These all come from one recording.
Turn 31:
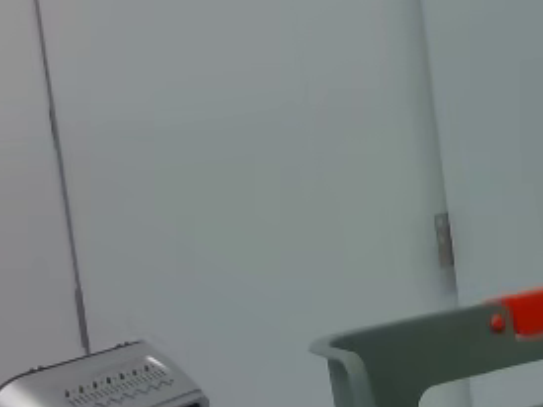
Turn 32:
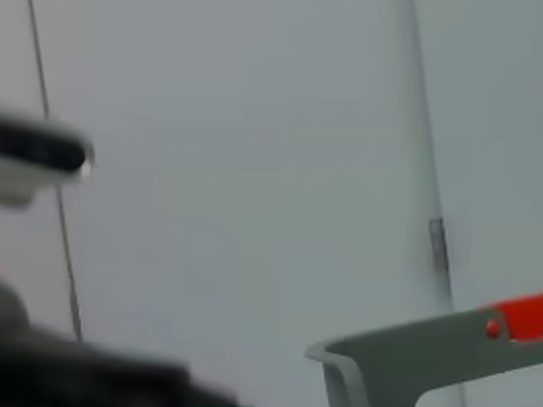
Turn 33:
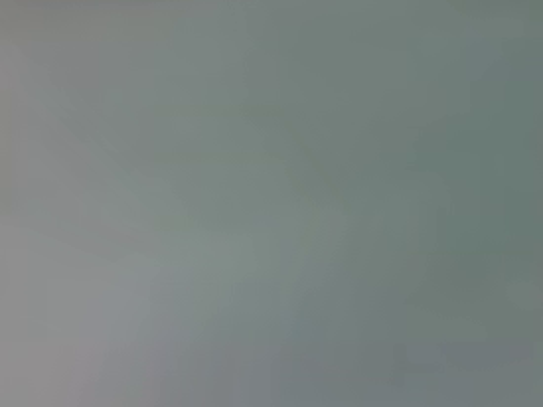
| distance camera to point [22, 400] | 23 cm |
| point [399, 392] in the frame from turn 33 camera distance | 22 cm |
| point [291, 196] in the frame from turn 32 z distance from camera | 95 cm |
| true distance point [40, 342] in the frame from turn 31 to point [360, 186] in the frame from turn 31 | 27 cm |
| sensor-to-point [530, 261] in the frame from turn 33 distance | 23 cm |
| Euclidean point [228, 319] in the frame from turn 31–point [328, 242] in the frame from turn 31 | 10 cm |
